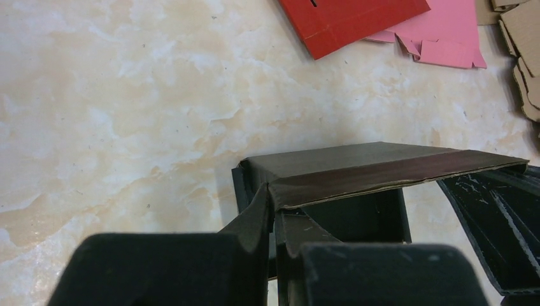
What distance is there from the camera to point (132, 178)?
0.197 metres

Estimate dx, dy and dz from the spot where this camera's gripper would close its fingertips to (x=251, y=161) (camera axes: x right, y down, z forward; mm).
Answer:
(-17, -13, 56)

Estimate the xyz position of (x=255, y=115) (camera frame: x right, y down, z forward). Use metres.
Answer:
(-0.016, -0.031, 0.233)

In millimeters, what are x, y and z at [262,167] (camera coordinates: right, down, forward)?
(-7, 9, 172)

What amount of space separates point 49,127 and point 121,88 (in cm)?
5.4

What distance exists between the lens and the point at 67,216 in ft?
0.594

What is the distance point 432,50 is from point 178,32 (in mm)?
260

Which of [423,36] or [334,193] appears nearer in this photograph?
[334,193]

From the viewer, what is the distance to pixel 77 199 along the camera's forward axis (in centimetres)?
18.4

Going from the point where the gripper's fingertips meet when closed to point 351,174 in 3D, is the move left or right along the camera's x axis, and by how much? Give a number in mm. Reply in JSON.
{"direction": "right", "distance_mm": 36}

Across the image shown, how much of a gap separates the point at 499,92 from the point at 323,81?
0.788 ft

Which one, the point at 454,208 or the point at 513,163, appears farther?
the point at 454,208

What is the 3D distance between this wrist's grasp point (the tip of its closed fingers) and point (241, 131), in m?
0.090

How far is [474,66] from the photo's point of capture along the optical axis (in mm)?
317

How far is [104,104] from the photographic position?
19.9 centimetres

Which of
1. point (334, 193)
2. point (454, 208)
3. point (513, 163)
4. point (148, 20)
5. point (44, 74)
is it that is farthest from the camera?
point (148, 20)

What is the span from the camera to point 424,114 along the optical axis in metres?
0.290

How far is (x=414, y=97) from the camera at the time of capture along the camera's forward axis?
0.289 meters

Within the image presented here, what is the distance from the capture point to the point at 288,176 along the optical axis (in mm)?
137

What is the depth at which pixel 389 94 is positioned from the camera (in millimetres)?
280

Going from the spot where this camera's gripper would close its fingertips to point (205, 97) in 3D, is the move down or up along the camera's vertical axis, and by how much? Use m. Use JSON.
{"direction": "up", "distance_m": 0.064}

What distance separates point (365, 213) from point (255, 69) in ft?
0.523

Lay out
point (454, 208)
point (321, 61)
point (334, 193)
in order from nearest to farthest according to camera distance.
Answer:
point (334, 193) < point (454, 208) < point (321, 61)

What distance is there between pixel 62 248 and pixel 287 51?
0.229 m

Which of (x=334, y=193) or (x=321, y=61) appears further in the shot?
(x=321, y=61)

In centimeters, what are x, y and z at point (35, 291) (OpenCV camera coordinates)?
(-14.9, 8.6, 17.0)

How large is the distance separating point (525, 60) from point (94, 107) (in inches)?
18.43
